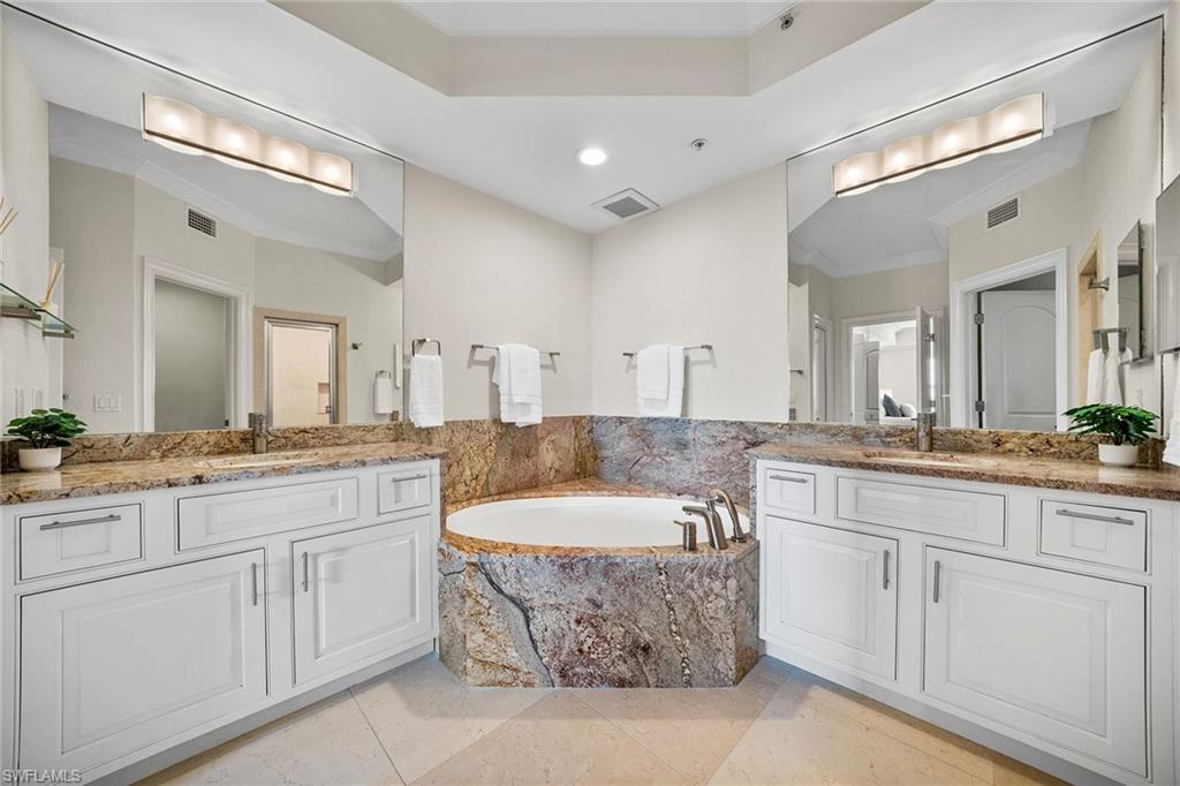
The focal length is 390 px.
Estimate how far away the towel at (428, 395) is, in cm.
215.7
